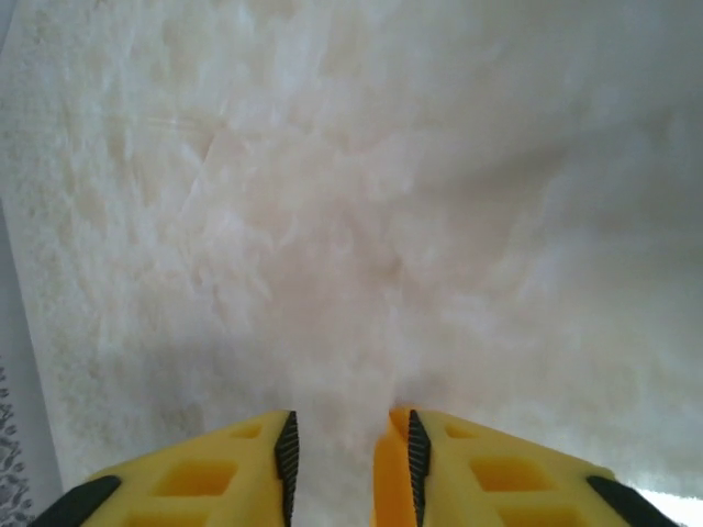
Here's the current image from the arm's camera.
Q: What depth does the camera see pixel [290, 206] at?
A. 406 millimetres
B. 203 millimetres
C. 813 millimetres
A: B
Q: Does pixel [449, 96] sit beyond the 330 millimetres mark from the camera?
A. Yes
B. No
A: B
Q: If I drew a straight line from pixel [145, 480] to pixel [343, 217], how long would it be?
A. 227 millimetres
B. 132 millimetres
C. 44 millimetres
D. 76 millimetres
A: B
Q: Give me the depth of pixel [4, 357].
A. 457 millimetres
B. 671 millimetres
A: B
